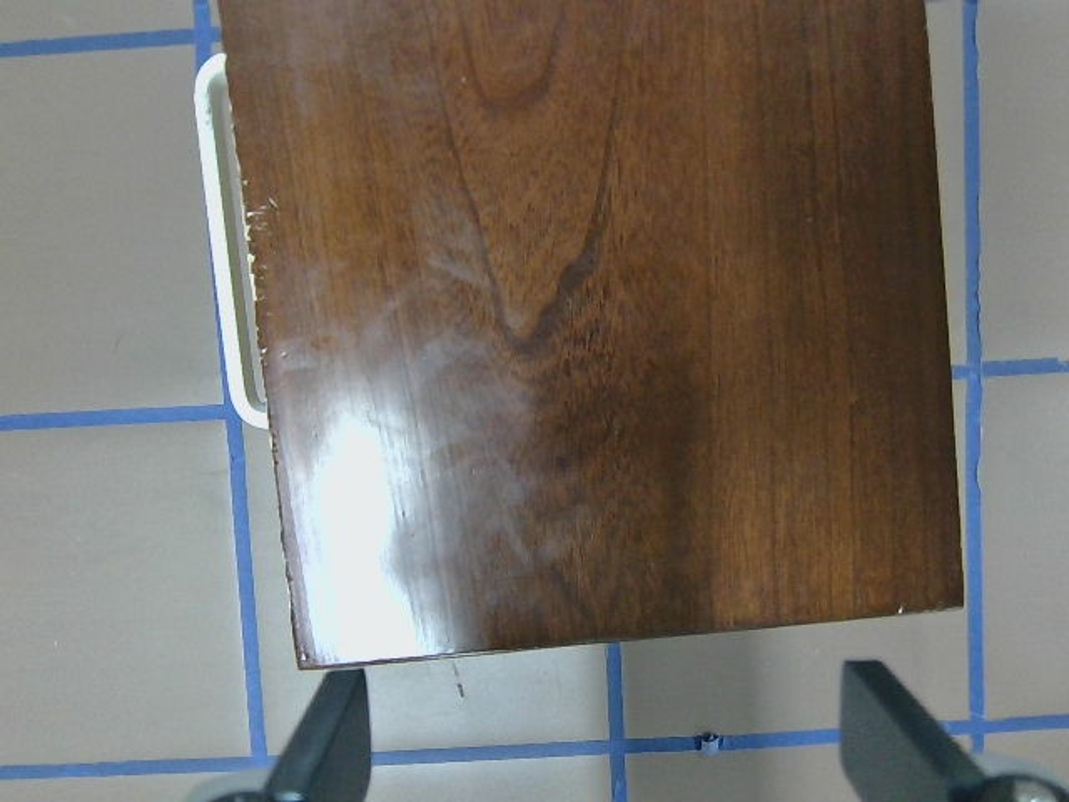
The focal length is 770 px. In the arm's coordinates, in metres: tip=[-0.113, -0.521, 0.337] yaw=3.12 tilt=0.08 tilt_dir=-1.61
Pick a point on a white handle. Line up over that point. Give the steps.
White handle: at (209, 91)
Going straight down, the gripper lands at: (574, 546)
Error right in the picture ≈ -0.155 m
Error up in the picture ≈ 0.192 m
Picture right, in the arm's axes = (cos(yaw), sin(yaw)) = (cos(3.12), sin(3.12)) = (-1.000, 0.022)
Picture up, in the arm's axes = (-sin(yaw), cos(yaw)) = (-0.022, -1.000)
Move = error right × picture right + error up × picture up = -0.155 × (-1.000, 0.022) + 0.192 × (-0.022, -1.000) = (0.151, -0.195) m
Goal = tip + move = (-0.113, -0.521) + (0.151, -0.195) = (0.038, -0.716) m
Distance to move = √(0.151² + (-0.195)²) = 0.247 m
Lined up already (within 0.02 m)? 0.247 ≥ 0.02, so no
